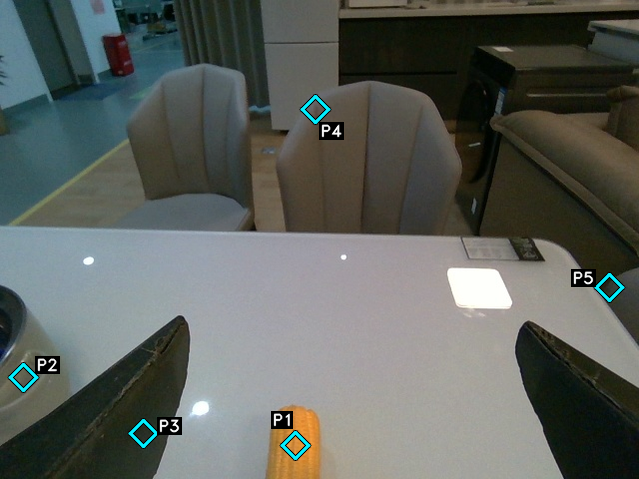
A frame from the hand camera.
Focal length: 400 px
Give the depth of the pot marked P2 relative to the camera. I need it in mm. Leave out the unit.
375
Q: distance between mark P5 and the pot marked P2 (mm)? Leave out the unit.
841
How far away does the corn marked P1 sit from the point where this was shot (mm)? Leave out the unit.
352
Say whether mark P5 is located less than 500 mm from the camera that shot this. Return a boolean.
False
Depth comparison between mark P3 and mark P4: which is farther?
mark P4
